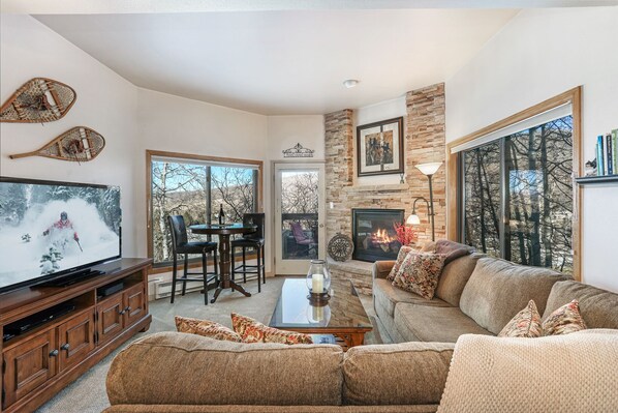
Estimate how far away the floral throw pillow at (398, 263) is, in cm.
296.7
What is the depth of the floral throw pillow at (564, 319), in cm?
117.0
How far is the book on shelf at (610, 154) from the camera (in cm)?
156.0
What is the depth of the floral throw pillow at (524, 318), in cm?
117.5
